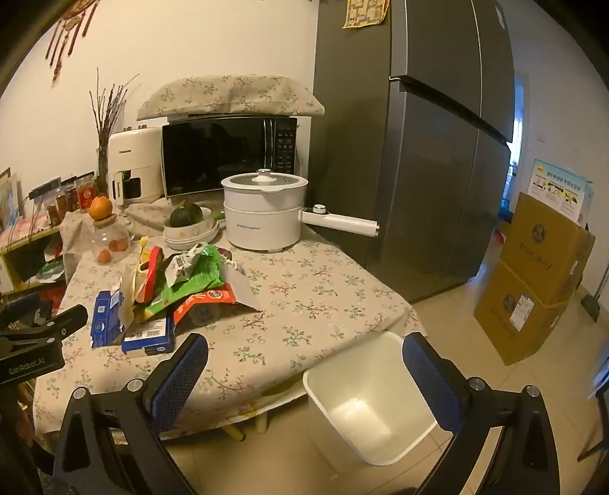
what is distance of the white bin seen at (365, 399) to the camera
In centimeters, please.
53.0cm
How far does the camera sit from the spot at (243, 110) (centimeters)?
58.7cm
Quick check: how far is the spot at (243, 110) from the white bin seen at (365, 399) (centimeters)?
89.9cm
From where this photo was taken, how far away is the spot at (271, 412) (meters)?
0.527m
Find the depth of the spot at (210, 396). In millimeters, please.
271mm
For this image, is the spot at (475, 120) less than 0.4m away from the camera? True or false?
false
